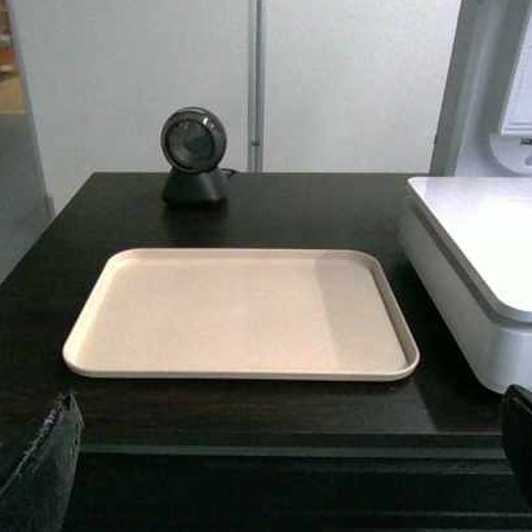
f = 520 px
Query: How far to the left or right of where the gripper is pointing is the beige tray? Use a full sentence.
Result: The arm's lateral step to align the jaws with the beige tray is 2.7 in left.
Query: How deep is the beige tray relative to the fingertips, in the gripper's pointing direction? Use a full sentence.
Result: Only counting the approach direction, the beige tray is forward of the fingertip plane by 14.1 in.
